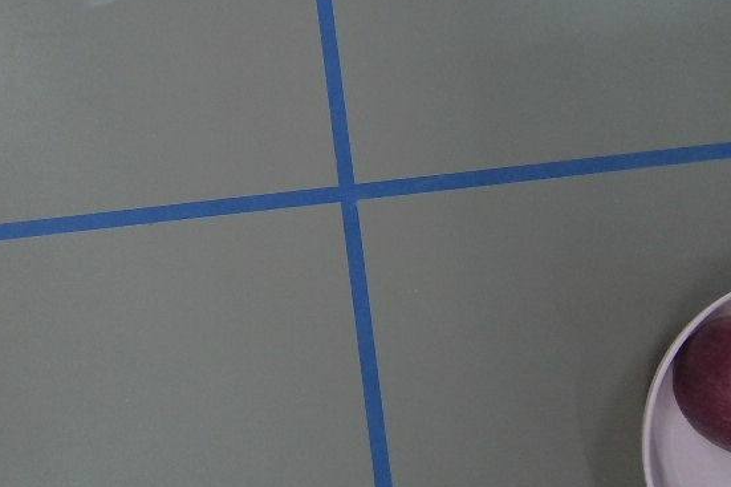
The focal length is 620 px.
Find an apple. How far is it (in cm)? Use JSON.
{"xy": [702, 360], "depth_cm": 32.9}
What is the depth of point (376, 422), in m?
0.366
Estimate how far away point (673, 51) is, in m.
0.391
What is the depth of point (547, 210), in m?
0.380
